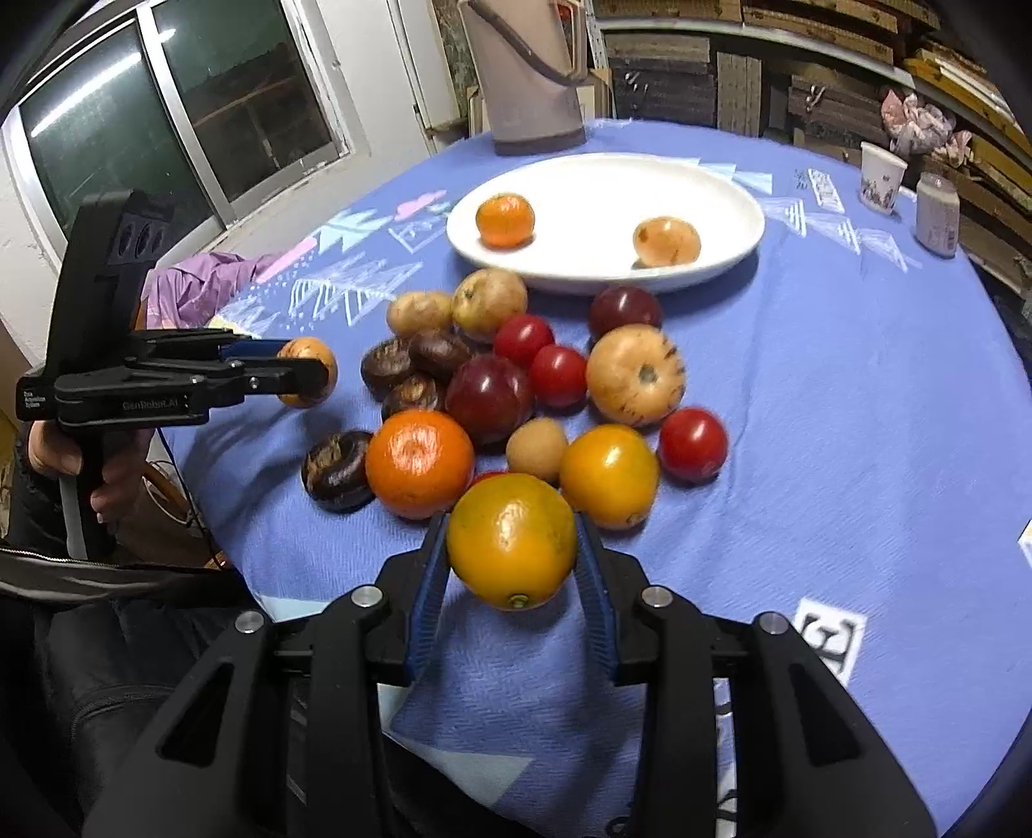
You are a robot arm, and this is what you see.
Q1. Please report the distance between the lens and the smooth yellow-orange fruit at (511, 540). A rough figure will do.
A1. 10 centimetres.

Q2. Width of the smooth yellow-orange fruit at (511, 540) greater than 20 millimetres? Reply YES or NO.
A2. YES.

